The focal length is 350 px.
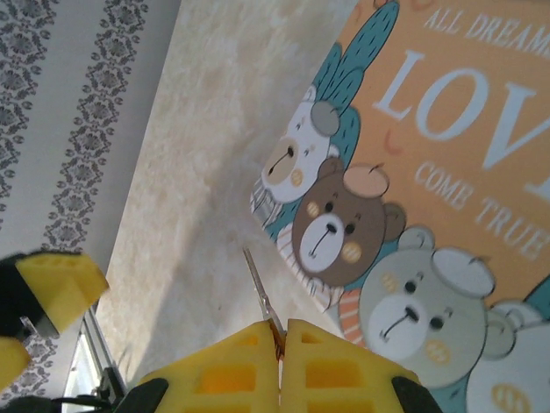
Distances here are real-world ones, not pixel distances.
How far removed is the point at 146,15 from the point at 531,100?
0.715 meters

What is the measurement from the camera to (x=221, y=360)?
71mm

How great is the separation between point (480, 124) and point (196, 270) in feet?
1.055

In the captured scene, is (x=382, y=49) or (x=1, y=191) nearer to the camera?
(x=382, y=49)

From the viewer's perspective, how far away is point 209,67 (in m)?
0.462

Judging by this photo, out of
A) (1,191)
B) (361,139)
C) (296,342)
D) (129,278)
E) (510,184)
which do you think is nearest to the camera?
(296,342)

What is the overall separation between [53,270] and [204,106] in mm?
285

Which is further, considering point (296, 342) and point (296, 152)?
point (296, 152)

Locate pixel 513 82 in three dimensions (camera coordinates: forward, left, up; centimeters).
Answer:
(10.4, -7.2, 3.7)

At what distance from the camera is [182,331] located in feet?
1.232

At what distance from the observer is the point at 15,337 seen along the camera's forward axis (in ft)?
0.782

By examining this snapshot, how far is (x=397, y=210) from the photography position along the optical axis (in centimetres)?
12.6

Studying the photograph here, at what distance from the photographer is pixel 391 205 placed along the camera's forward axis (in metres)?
0.128

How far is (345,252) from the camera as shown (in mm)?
140

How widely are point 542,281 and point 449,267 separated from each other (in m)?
0.024

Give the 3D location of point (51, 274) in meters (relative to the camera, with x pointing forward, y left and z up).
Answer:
(0.227, 0.149, -0.046)

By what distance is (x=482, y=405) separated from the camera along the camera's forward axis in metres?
0.094

